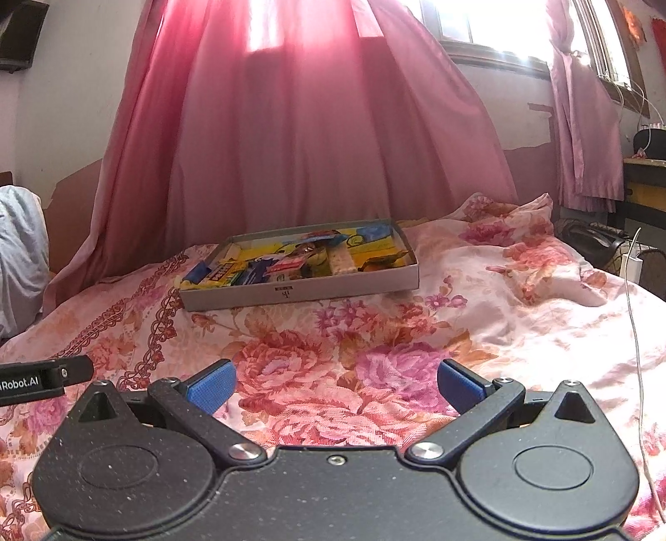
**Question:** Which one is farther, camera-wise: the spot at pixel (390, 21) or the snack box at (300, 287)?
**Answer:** The spot at pixel (390, 21).

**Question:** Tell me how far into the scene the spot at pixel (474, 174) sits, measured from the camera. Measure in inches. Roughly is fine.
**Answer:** Approx. 22 in.

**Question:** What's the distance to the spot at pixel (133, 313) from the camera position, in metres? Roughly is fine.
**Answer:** Approx. 0.46 m.

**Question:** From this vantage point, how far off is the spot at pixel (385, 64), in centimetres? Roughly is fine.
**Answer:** Approx. 64 cm.

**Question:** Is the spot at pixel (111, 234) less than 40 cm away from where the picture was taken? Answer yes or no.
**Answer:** No.

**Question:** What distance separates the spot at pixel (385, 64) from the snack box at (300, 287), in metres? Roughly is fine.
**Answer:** Approx. 0.63 m.

